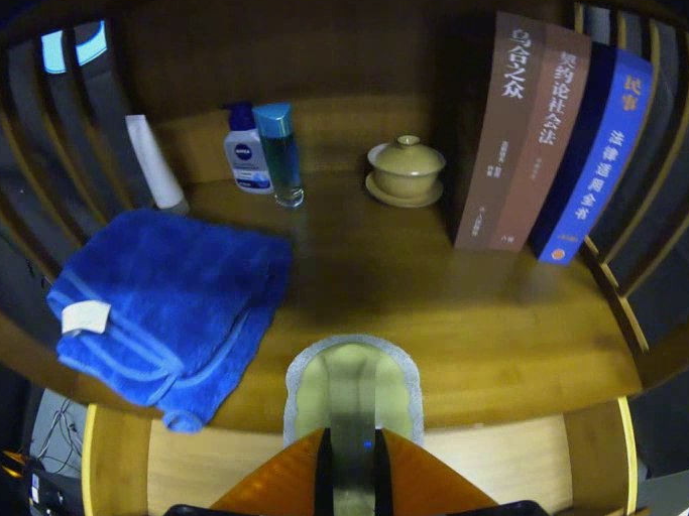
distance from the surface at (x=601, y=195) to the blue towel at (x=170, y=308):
35.6 cm
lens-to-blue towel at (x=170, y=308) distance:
20.5 cm
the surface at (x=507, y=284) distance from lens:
27.7 cm
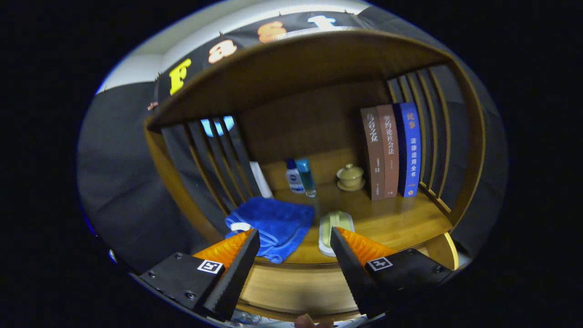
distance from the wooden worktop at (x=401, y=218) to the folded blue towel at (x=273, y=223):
28.2 cm
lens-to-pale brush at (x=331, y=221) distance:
26.7 cm
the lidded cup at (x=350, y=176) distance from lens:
39.4 cm
